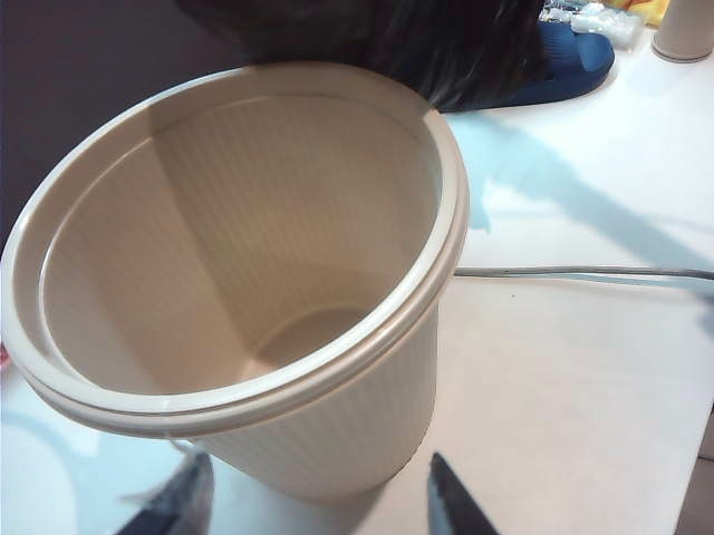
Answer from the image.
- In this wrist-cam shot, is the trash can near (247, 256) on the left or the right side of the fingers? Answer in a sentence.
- Aligning the TCP with the trash can near (247, 256) requires a shift to the left.
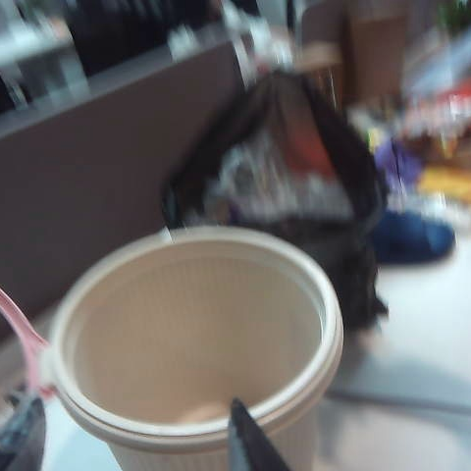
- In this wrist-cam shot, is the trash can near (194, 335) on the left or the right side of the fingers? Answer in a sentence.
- Aligning the TCP with the trash can near (194, 335) requires a shift to the right.
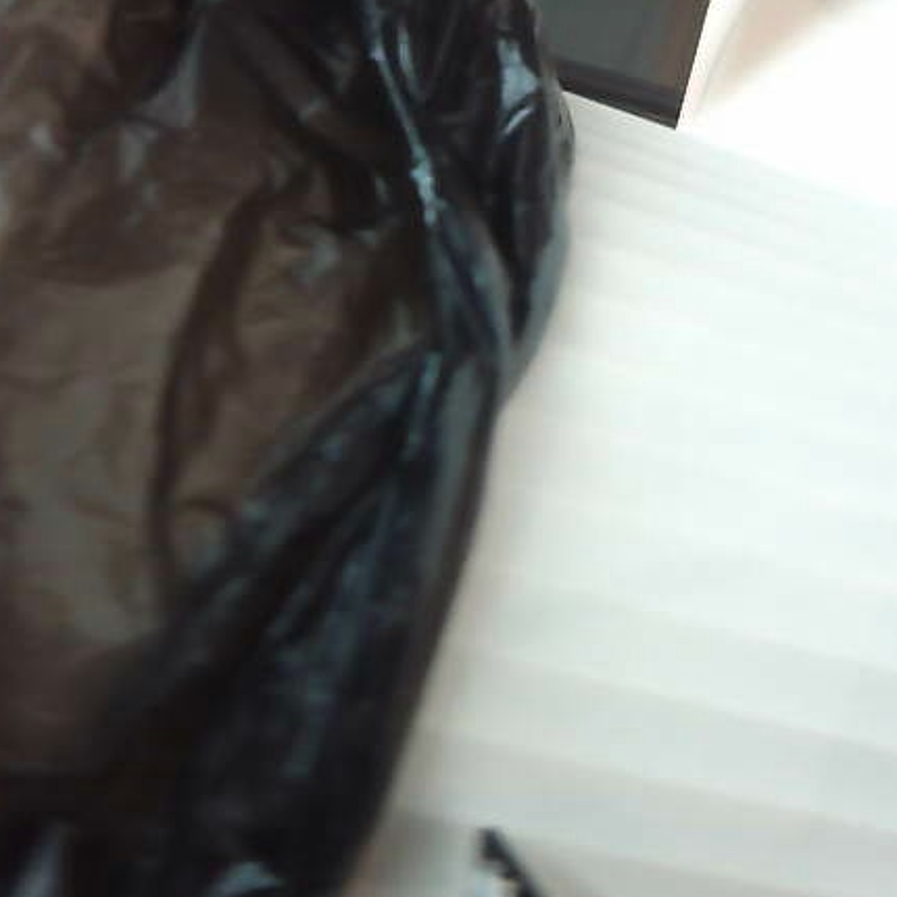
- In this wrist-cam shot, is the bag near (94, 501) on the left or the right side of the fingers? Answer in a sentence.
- Aligning the TCP with the bag near (94, 501) requires a shift to the left.
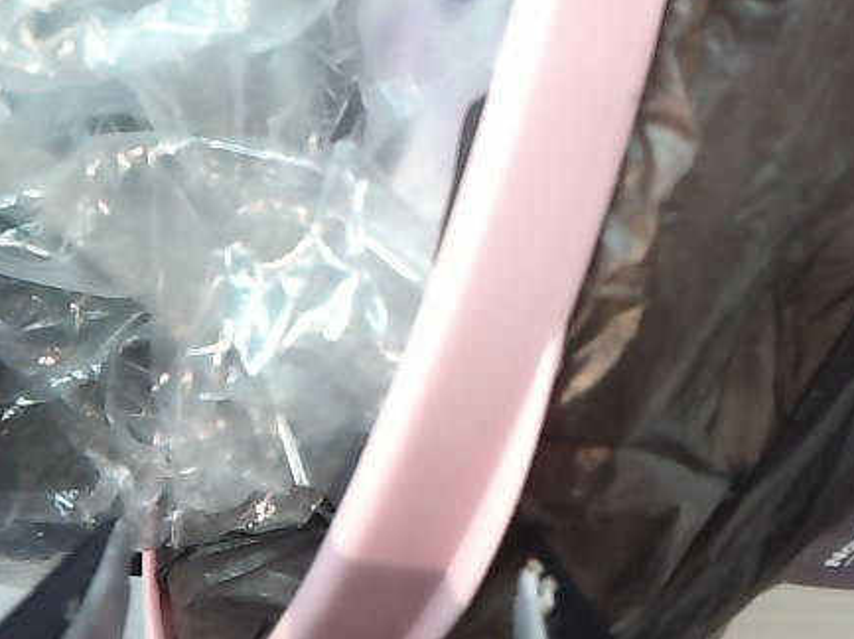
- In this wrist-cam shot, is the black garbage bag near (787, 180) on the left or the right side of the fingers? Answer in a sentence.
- Aligning the TCP with the black garbage bag near (787, 180) requires a shift to the right.
